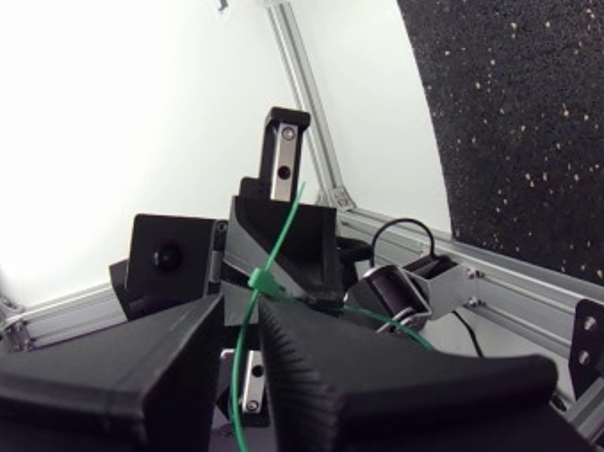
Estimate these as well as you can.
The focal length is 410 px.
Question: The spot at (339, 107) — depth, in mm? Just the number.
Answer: 718

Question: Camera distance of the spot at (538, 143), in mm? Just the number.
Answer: 333

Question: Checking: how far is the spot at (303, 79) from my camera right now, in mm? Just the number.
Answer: 770

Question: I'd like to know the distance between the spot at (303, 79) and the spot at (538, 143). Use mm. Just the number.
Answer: 535

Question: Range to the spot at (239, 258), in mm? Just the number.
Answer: 165

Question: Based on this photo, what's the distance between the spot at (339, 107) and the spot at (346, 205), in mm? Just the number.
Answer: 200

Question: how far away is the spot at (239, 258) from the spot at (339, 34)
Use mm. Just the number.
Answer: 561

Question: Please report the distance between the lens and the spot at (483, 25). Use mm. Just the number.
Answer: 333

